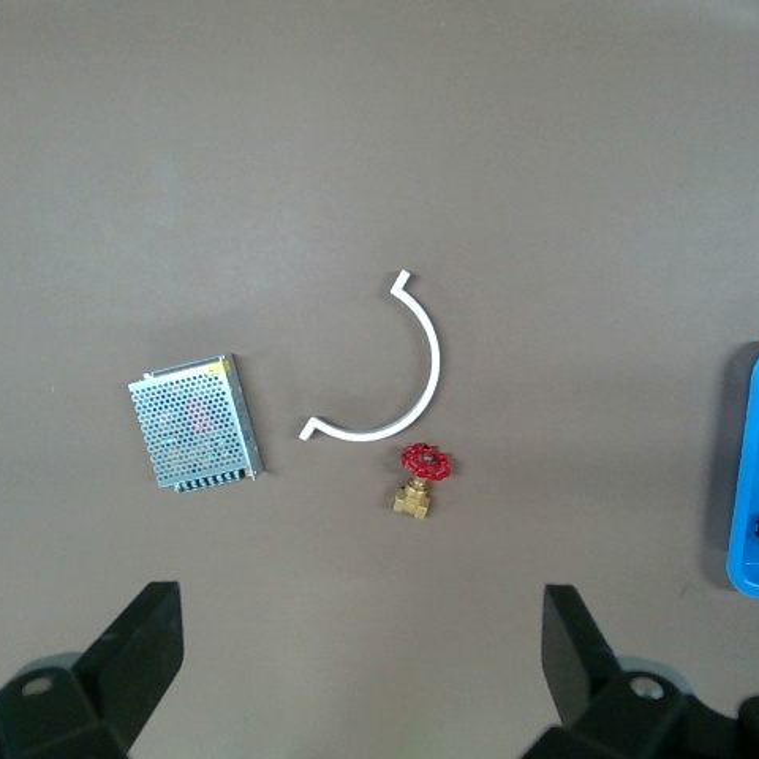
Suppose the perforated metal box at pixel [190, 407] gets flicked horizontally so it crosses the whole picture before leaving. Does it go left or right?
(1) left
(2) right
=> 2
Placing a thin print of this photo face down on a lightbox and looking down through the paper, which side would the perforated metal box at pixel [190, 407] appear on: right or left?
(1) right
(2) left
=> 1
